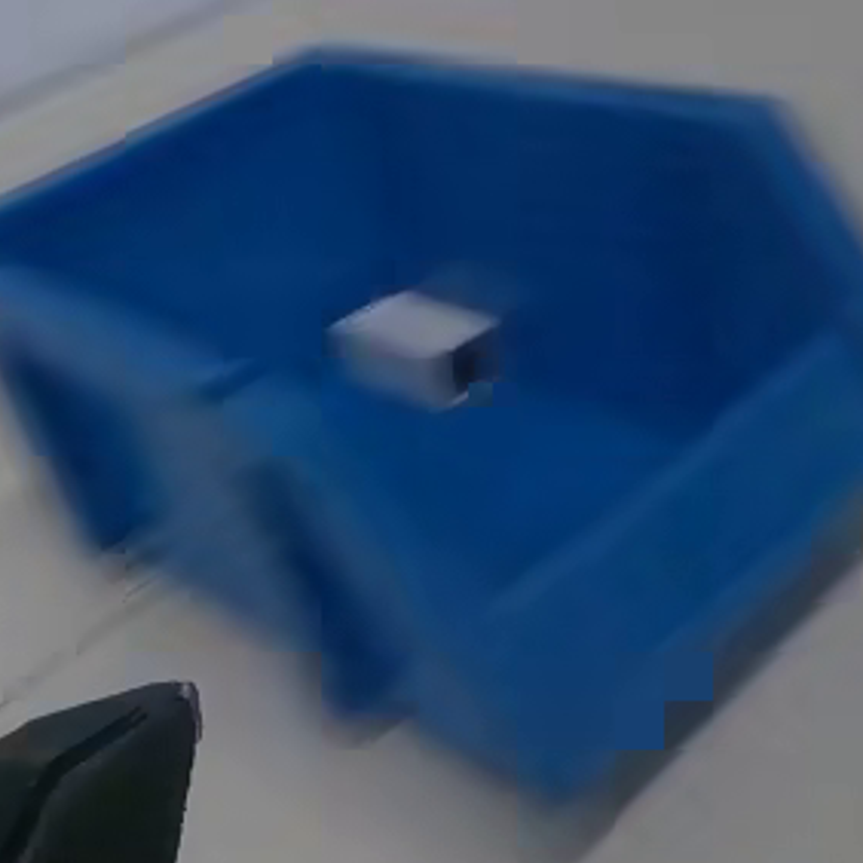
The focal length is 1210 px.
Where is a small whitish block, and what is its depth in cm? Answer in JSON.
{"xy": [417, 347], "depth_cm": 30.1}
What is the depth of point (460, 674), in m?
0.174
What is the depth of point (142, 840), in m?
0.087
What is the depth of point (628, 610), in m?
0.190
